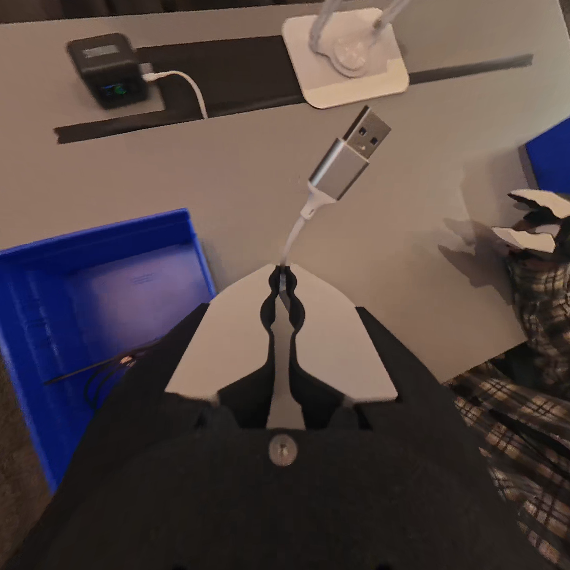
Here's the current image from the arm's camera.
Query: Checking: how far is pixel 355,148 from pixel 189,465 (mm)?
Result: 105 millimetres
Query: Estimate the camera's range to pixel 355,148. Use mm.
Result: 88 millimetres
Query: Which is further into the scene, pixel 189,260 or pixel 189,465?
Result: Pixel 189,260
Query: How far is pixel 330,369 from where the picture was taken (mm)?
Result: 71 millimetres
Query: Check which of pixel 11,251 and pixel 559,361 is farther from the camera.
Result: Pixel 559,361
